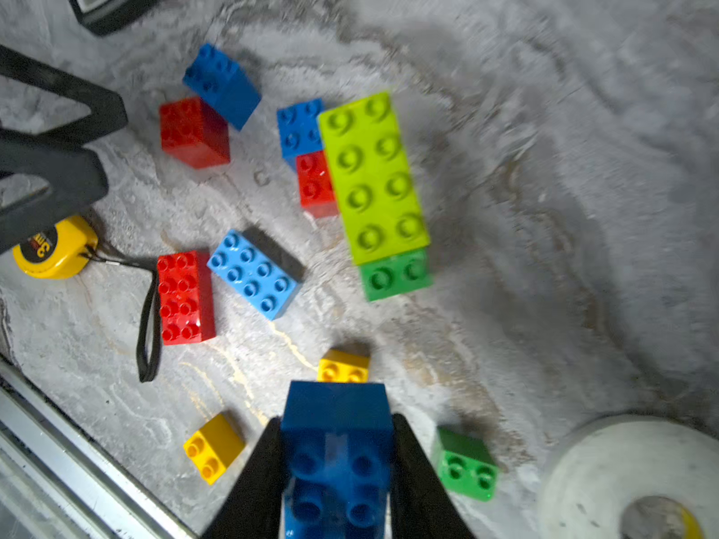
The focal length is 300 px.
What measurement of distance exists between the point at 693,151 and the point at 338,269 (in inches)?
9.29

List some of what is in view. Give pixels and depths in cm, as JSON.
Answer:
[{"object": "dark blue brick", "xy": [336, 448], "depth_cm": 8.3}, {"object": "yellow tape measure", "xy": [55, 252], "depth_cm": 22.0}, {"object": "green brick", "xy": [394, 276], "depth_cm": 14.1}, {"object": "lime oblong brick", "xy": [371, 177], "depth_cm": 12.6}]

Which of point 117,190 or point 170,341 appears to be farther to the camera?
point 117,190

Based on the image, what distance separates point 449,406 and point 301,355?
0.356ft

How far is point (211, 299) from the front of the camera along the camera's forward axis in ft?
0.758

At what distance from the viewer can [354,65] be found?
228mm

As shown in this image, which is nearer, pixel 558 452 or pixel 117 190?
pixel 558 452

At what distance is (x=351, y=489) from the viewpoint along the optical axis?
0.087 meters

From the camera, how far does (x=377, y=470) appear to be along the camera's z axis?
0.275 feet

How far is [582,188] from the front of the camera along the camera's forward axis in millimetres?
210

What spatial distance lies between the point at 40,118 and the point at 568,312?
46.1 centimetres

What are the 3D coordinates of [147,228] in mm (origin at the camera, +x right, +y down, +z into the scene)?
(-179, -32, 240)

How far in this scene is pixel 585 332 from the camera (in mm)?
207

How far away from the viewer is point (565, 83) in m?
0.213

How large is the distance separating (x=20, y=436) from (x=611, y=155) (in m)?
0.506

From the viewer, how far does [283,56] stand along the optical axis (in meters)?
0.233

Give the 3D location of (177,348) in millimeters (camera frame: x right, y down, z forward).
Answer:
(-147, 59, 234)

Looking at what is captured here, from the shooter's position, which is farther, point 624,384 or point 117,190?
point 117,190
